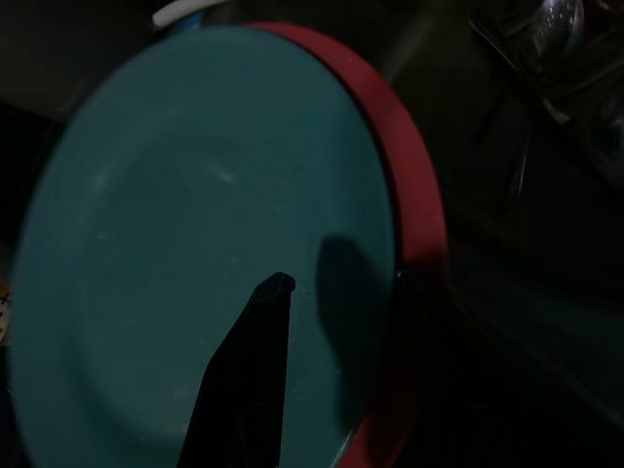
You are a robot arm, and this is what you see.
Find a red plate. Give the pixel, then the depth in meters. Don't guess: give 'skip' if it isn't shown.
(413, 195), 0.107 meters

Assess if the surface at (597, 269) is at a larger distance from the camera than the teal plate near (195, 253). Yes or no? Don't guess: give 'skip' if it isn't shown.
Yes.

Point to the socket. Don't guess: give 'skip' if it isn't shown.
skip

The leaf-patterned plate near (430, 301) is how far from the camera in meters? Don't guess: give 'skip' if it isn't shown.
skip

